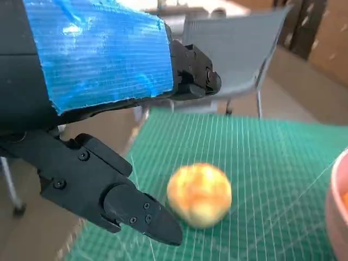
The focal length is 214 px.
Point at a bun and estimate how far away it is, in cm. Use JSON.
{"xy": [200, 194], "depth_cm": 23.4}
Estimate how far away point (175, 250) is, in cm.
23.1
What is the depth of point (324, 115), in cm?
158.5
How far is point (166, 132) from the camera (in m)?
0.399
